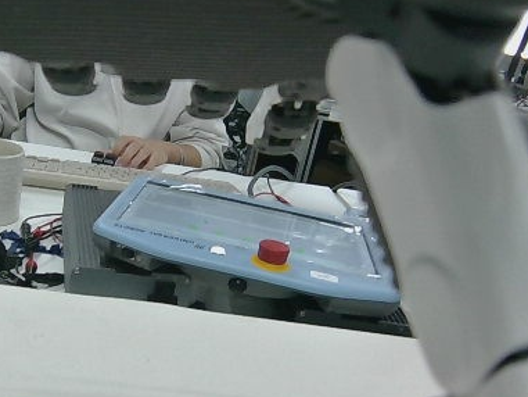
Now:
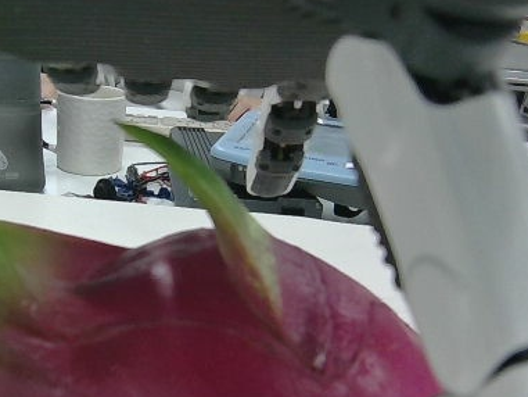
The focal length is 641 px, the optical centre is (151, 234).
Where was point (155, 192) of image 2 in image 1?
[47, 248]
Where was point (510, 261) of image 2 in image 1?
moved
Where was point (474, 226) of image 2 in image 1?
moved
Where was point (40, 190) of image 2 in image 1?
out of view
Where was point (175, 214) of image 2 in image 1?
[49, 301]
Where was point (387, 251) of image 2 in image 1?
on the gripper
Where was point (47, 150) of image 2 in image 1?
out of view
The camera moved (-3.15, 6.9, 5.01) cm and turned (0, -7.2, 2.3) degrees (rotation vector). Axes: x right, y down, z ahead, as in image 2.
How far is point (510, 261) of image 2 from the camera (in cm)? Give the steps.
In image 1: it moved, so can't triangulate
Depth ~ 6.8 cm
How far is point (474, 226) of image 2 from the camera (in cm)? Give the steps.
In image 1: it moved, so can't triangulate
Depth ~ 6.9 cm
